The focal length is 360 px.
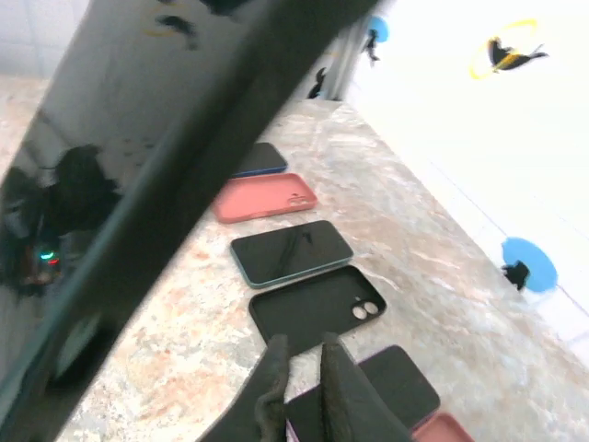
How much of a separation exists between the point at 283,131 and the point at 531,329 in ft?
1.605

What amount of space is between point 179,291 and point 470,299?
1.199ft

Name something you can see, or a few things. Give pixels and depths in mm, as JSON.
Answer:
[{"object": "teal-edged phone", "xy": [290, 251], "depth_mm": 434}, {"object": "dark phone", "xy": [392, 387], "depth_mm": 343}, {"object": "blue phone", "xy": [261, 157], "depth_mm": 557}, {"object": "pink case", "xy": [265, 197], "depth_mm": 498}, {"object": "empty black case", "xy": [317, 304], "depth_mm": 397}]

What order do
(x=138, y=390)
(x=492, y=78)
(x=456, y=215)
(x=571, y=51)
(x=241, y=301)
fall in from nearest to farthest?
(x=138, y=390), (x=241, y=301), (x=571, y=51), (x=492, y=78), (x=456, y=215)

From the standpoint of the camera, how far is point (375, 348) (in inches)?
14.91

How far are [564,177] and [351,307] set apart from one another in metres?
0.334

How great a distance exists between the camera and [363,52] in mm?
790

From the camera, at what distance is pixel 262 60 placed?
31 millimetres

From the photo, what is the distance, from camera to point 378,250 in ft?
1.615

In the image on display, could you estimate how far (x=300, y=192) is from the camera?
52.6 cm

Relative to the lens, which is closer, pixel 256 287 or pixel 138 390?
pixel 138 390

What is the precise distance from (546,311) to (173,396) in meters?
0.495

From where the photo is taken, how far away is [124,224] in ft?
0.120

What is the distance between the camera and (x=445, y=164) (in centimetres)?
62.9

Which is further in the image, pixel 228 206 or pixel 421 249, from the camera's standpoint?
pixel 421 249

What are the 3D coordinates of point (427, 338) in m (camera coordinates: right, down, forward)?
(0.147, 0.133, 0.407)

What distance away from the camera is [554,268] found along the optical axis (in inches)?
19.14

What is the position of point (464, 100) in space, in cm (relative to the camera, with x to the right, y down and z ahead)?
(27.2, -19.8, 58.6)
